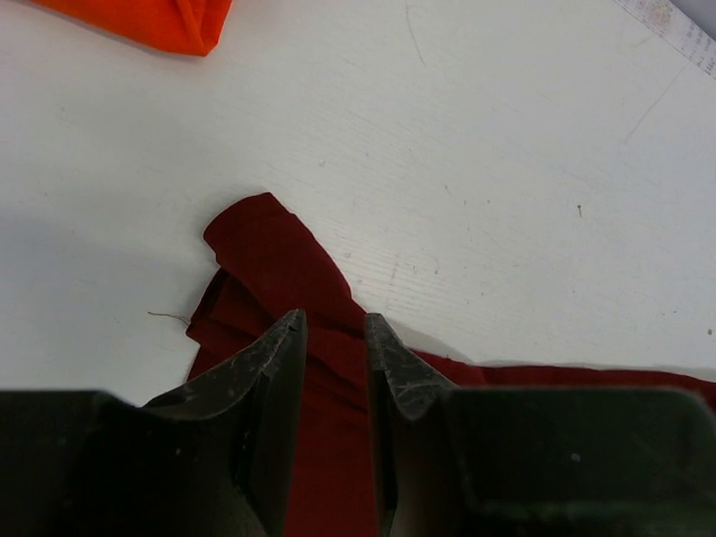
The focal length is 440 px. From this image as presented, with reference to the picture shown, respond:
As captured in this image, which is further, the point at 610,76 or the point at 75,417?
the point at 610,76

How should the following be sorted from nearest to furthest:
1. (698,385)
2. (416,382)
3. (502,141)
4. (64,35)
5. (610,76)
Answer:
(416,382) → (64,35) → (502,141) → (610,76) → (698,385)

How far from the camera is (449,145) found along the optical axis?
312 millimetres

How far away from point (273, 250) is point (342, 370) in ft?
0.283

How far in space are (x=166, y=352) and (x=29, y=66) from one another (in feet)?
0.551

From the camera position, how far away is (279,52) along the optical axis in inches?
10.55

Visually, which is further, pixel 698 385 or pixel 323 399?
pixel 698 385

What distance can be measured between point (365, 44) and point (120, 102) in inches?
6.09

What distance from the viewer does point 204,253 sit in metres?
0.261

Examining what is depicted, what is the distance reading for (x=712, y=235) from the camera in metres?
0.413

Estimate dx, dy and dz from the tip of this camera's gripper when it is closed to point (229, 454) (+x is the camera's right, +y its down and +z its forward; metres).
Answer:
(-0.012, 0.009, -0.087)

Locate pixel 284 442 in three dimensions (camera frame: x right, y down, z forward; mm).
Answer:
(-16, 42, 108)

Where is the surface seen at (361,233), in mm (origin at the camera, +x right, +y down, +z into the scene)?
(8, -26, 294)

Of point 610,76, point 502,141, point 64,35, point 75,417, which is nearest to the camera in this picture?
point 75,417

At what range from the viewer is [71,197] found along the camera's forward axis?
236 millimetres

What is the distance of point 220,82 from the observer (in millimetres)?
258

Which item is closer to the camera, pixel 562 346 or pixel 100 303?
pixel 100 303

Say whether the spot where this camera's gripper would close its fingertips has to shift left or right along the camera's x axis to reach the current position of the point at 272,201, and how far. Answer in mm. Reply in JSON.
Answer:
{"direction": "left", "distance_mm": 40}

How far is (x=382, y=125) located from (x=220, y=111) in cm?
10.4

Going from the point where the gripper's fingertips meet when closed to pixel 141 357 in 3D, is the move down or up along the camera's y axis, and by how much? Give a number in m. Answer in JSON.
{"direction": "down", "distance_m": 0.032}

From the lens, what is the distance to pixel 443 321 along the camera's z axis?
0.319 meters

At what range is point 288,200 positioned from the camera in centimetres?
27.6

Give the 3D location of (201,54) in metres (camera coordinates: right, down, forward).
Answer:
(-0.081, -0.120, 0.240)

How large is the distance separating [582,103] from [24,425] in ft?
1.341

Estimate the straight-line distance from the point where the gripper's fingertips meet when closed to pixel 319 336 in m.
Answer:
0.114

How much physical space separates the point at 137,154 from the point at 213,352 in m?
0.121

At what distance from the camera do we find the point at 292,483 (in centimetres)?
28.3
